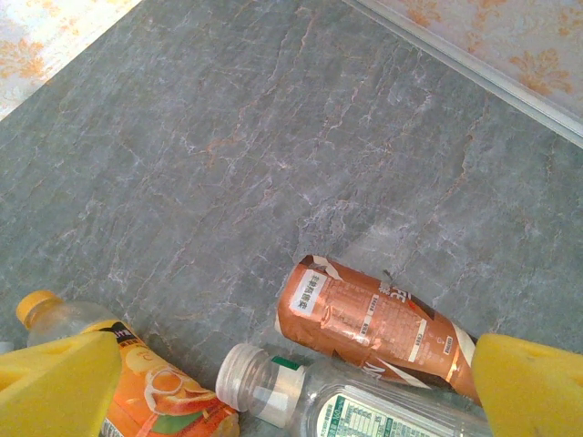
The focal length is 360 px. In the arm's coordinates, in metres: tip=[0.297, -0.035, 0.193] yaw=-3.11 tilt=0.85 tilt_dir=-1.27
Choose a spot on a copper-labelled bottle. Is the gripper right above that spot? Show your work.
Copper-labelled bottle: pixel (383, 328)
Going straight down, the gripper lands at: (358, 347)
Gap right in the image ≈ 0.014 m
Gap up in the image ≈ 0.011 m
Image right, in the arm's axes = (cos(yaw), sin(yaw)) = (cos(-3.11), sin(-3.11)) = (-1.000, -0.032)
Image up, in the arm's axes = (-sin(yaw), cos(yaw)) = (0.032, -1.000)
Move = gap right · image right + gap up · image up = 0.014 · (-1.000, -0.032) + 0.011 · (0.032, -1.000) = (-0.014, -0.011) m
New position = tip + move = (0.297, -0.035) + (-0.014, -0.011) = (0.283, -0.046) m
Distance to move = √((-0.014)² + (-0.011)²) = 0.018 m
Lined up (within 0.02 m)? 0.018 < 0.02, so yes
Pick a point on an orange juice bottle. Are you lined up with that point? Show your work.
Orange juice bottle: pixel (146, 387)
Going straight down, the gripper lands at: (358, 347)
Gap right in the image ≈ -0.139 m
Gap up in the image ≈ -0.025 m
Image right, in the arm's axes = (cos(yaw), sin(yaw)) = (cos(-3.11), sin(-3.11)) = (-1.000, -0.032)
Image up, in the arm's axes = (-sin(yaw), cos(yaw)) = (0.032, -1.000)
Move = gap right · image right + gap up · image up = -0.139 · (-1.000, -0.032) + (-0.025) · (0.032, -1.000) = (0.138, 0.029) m
New position = tip + move = (0.297, -0.035) + (0.138, 0.029) = (0.435, -0.006) m
Distance to move = √(0.138² + 0.029²) = 0.141 m
Lined up (within 0.02 m)? 0.141 ≥ 0.02, so no
